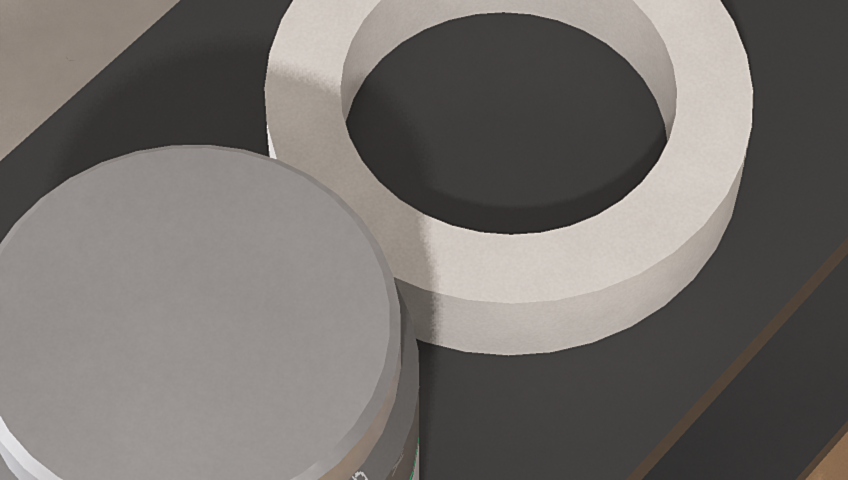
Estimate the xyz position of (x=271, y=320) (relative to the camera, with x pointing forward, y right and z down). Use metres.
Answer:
(0.489, -0.028, 0.015)

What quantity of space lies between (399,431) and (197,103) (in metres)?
0.15

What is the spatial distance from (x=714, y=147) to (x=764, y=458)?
17.6 cm

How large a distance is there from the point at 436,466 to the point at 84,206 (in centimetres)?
11.8

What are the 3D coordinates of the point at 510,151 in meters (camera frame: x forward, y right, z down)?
(0.621, 0.020, -0.021)

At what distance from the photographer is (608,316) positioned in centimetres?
58.8

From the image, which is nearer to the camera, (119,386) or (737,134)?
(119,386)

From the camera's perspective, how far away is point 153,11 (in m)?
2.34

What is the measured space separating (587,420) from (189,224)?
126 millimetres

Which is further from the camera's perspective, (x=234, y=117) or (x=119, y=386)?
(x=234, y=117)

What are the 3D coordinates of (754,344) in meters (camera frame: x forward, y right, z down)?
(0.600, 0.074, 0.024)

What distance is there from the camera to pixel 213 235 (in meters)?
0.50

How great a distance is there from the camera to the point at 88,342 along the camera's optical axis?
487 millimetres

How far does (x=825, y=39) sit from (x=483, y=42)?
8.2 cm

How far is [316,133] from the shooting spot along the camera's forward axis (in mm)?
595

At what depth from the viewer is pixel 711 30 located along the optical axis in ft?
2.00

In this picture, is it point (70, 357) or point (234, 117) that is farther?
point (234, 117)

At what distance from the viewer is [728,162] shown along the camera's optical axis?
59.2cm

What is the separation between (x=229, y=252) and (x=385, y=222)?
9.2 centimetres

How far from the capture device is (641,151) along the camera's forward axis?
622 mm

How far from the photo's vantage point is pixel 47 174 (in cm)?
61.8
